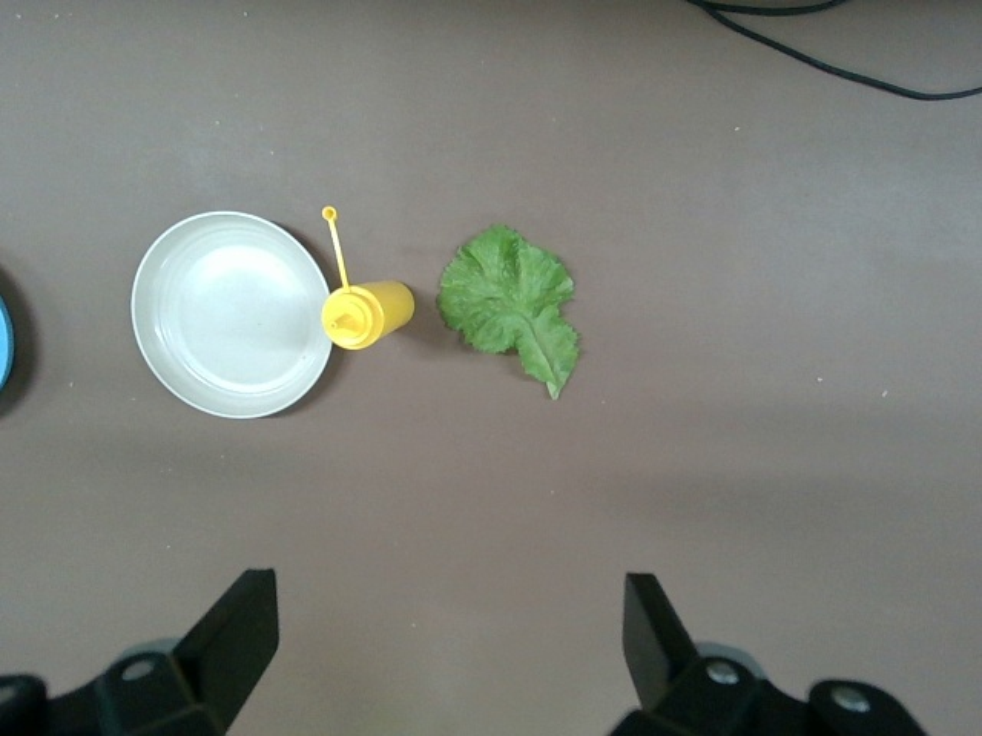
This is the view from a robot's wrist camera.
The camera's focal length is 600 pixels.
Name the side of the green lettuce leaf where the yellow squeeze bottle seen at [359, 313] is, right or left. left
Rotate the picture 90 degrees clockwise. Does the green lettuce leaf end up below or above the yellow squeeze bottle seen at [359, 313]? below
